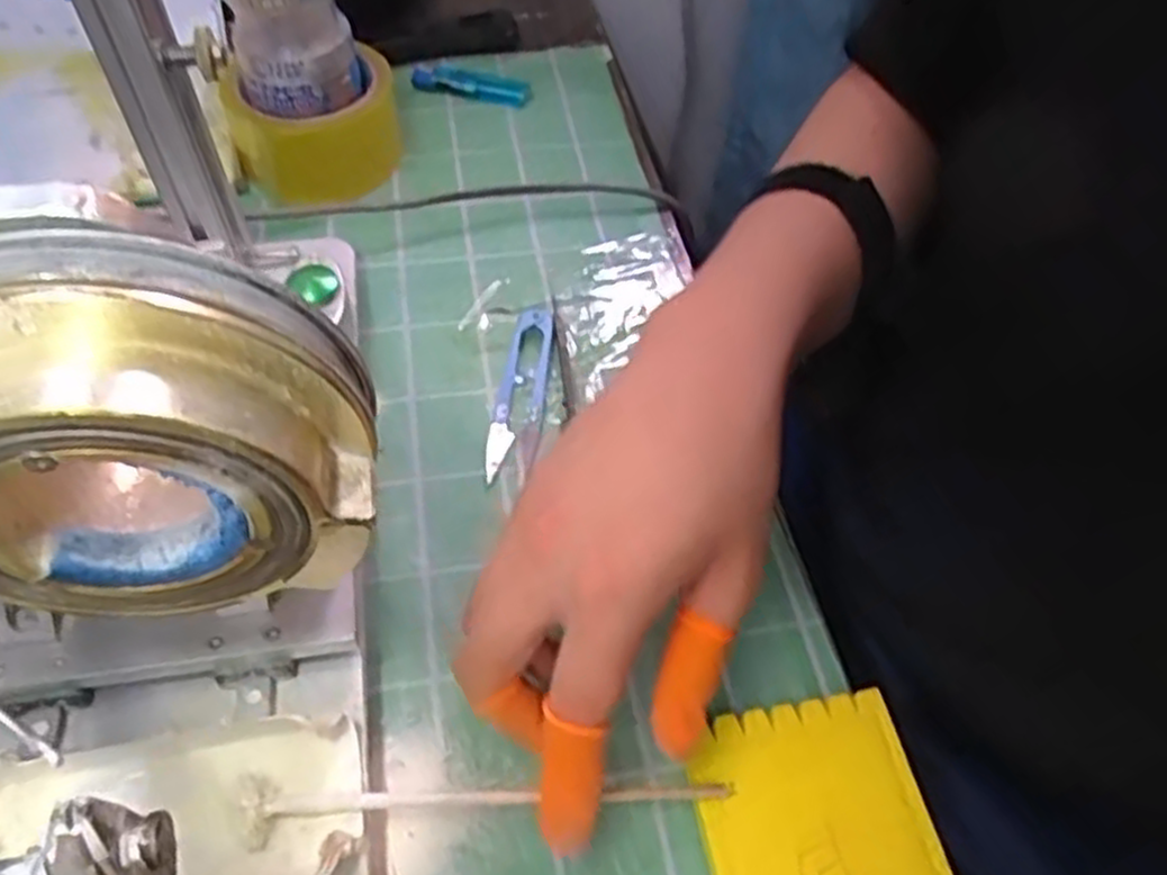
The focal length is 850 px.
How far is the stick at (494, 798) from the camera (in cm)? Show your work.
Endpoints: (259, 807), (733, 789)
Real span ≈ 16.5 cm
Apparent span = √((733 - 259)² + (807 - 789)²) = 474 px
Depth = focal length · real span / apparent span = 850 · 16.5 / 474 = 29.6 cm
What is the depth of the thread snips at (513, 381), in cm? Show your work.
Endpoints: (529, 307), (493, 483)
Real span ≈ 9.0 cm
Apparent span = √((529 - 493)² + (483 - 307)²) = 180 px
Depth = focal length · real span / apparent span = 850 · 9.0 / 180 = 42.5 cm
